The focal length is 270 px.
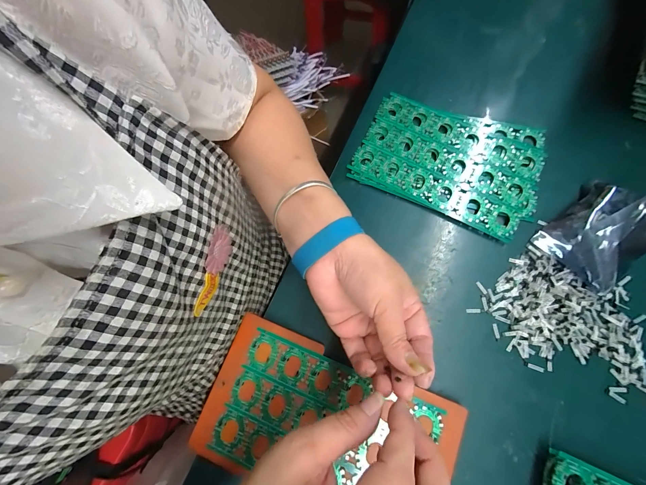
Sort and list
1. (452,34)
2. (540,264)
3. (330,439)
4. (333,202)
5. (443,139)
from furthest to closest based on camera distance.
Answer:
1. (452,34)
2. (443,139)
3. (540,264)
4. (333,202)
5. (330,439)

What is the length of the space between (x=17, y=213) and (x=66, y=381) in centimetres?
9.1

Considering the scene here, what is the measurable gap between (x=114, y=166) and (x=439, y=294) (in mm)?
301

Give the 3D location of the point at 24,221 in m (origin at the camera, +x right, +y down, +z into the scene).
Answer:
(-0.123, -0.009, 0.112)

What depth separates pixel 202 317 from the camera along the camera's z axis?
222 mm

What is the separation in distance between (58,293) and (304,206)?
0.164m

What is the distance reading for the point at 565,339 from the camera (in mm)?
275

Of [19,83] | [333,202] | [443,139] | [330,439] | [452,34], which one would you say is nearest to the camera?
[19,83]

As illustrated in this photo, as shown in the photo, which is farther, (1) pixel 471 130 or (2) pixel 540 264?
(1) pixel 471 130

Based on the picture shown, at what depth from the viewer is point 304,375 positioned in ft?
0.907

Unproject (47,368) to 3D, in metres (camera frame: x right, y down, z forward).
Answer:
(-0.134, 0.061, 0.132)

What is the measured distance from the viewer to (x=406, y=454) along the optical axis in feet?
0.460

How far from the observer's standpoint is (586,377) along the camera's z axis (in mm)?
267

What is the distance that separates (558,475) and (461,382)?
0.094m

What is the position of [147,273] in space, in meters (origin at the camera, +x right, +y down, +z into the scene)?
(-0.099, 0.017, 0.153)

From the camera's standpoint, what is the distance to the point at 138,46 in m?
0.146

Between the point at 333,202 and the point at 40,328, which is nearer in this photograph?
the point at 40,328

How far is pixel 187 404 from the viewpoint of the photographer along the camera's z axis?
1.181ft

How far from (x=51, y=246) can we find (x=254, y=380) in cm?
20.7

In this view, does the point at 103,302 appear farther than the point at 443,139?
No

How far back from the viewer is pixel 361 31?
1.233 meters

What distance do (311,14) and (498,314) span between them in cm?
114.3

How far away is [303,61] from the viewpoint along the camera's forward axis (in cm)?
84.8
